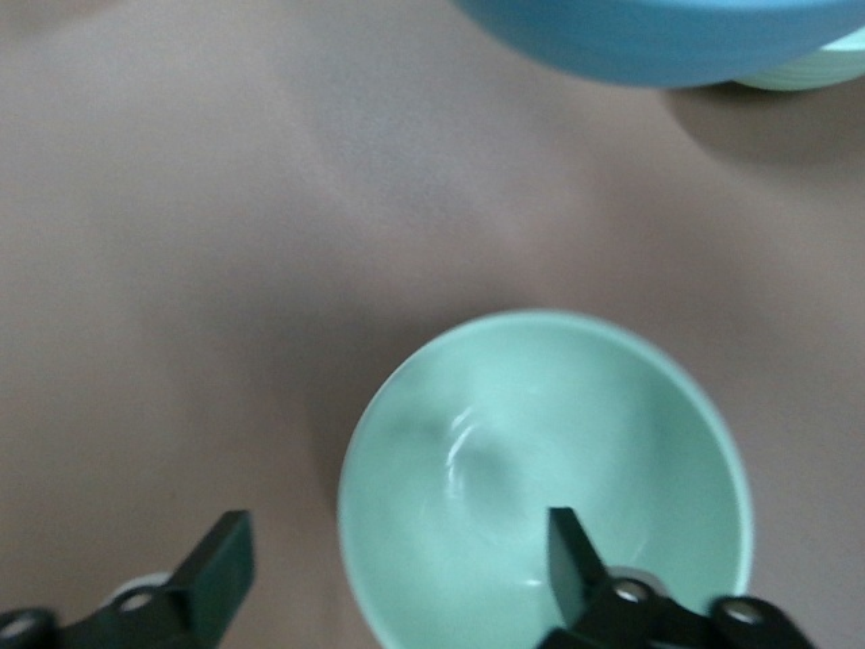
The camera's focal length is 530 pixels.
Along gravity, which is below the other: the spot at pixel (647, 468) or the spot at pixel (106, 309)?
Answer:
The spot at pixel (106, 309)
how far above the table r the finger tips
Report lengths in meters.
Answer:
0.077 meters
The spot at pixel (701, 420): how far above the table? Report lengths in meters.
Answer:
0.052 meters
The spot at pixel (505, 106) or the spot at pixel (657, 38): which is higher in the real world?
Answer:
The spot at pixel (657, 38)
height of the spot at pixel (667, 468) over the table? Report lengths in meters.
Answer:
0.033 meters
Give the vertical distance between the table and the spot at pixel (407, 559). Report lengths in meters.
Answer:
0.028 meters
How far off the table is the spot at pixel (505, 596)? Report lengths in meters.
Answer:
0.017 meters
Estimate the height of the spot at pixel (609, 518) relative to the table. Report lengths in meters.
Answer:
0.015 meters
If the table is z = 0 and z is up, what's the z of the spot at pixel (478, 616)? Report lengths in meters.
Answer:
0.024 meters
